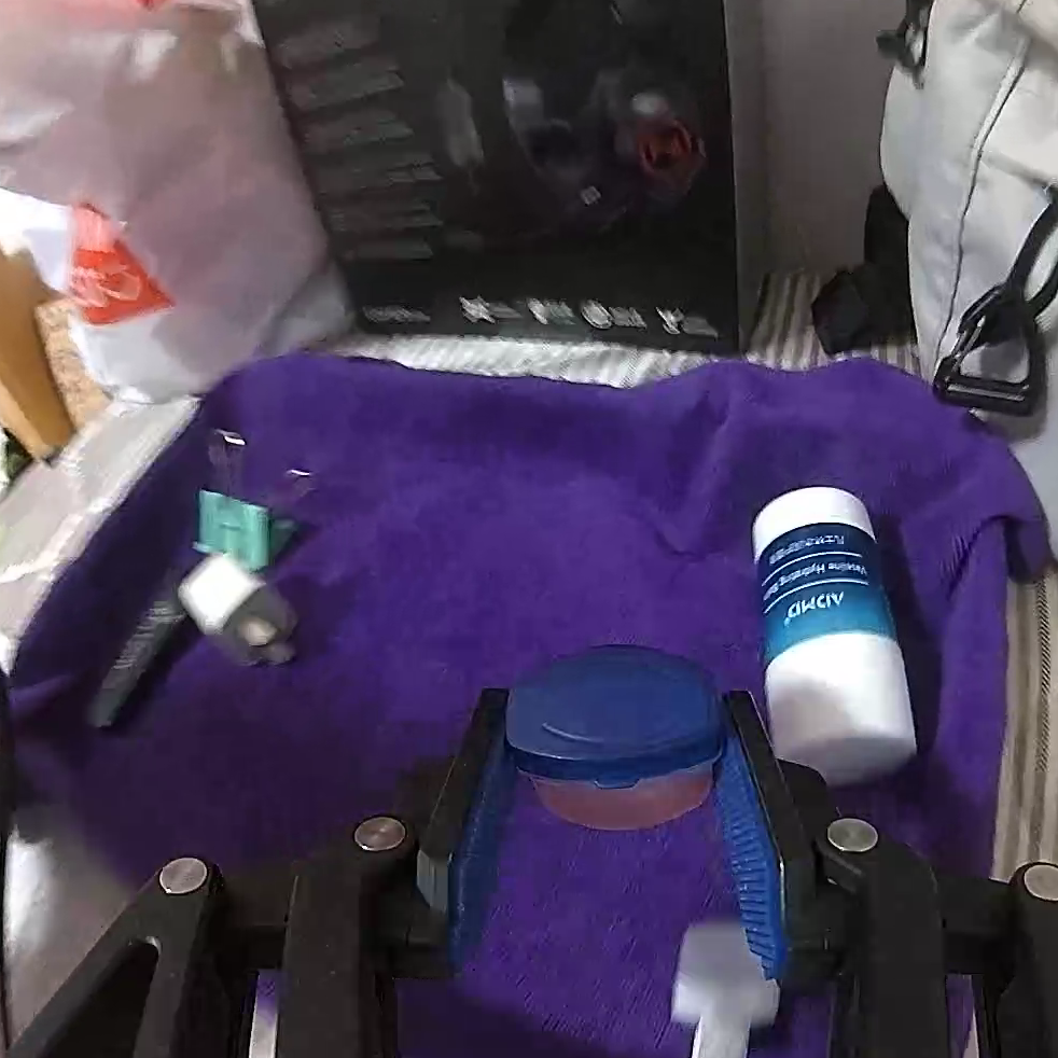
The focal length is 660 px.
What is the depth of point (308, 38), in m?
0.204
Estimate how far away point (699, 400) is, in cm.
21.3
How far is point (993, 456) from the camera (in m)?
0.172
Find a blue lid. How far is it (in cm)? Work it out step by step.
Pixel: (623, 713)
Edge pixels: (509, 746), (714, 688)
Span in pixels = √((714 - 509)² + (746 - 688)²) = 213 px
Real span ≈ 3.5 cm
Depth = focal length × real span / span in pixels = 660 × 3.5 / 213 = 10.8 cm
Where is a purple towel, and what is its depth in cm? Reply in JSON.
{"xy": [491, 529], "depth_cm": 23.2}
